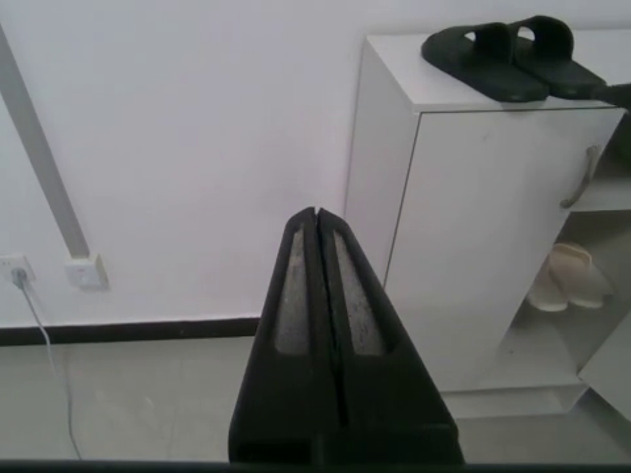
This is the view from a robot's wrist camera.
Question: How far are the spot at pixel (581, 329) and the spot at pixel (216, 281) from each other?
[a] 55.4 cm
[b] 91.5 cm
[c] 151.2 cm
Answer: b

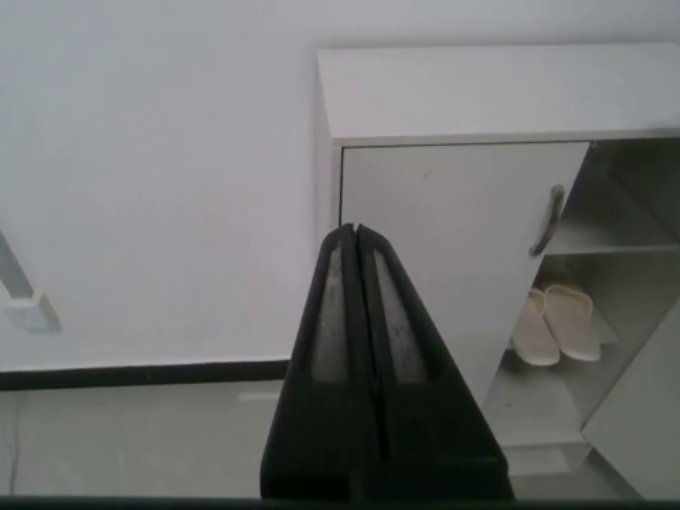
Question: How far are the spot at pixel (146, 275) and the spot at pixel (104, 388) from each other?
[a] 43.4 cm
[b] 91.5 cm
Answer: a

